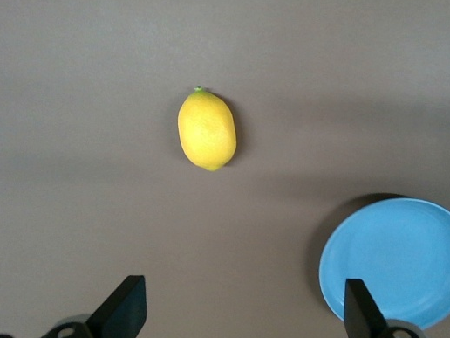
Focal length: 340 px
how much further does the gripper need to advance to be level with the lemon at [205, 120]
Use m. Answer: 0.197m
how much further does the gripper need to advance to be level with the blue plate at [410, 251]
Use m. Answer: 0.275m
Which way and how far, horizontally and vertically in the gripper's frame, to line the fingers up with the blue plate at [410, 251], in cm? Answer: 19.9cm right, 7.3cm down
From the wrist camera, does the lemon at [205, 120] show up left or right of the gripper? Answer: Left
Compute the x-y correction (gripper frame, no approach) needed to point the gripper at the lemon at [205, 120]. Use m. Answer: 0.054m left, 0.094m up
